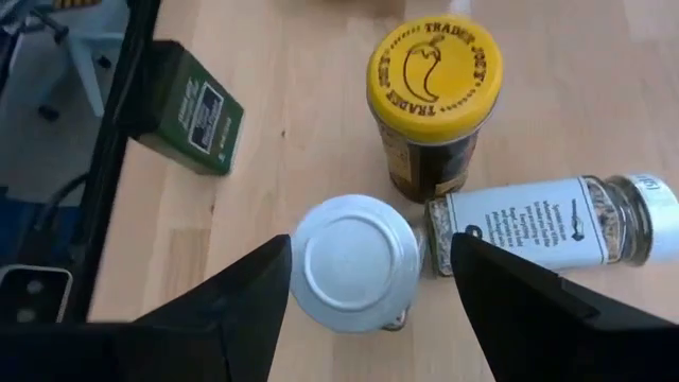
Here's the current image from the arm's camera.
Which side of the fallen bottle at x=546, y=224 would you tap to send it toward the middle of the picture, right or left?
Right.
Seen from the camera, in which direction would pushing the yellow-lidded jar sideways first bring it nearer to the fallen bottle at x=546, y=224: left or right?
Right.
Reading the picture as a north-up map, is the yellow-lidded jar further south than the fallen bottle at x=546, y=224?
No.
